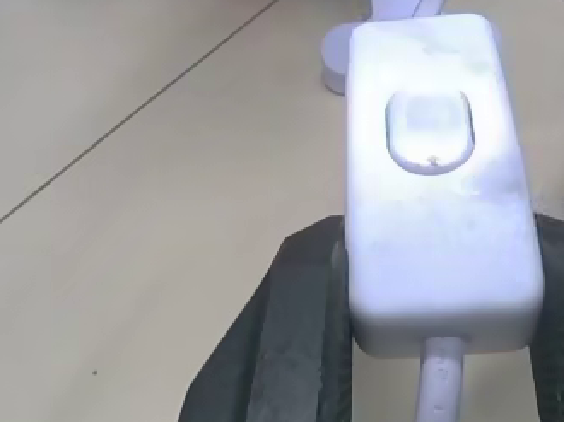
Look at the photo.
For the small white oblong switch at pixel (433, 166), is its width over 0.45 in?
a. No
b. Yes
b. Yes
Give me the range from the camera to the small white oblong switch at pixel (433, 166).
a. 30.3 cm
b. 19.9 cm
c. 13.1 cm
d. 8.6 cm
d. 8.6 cm
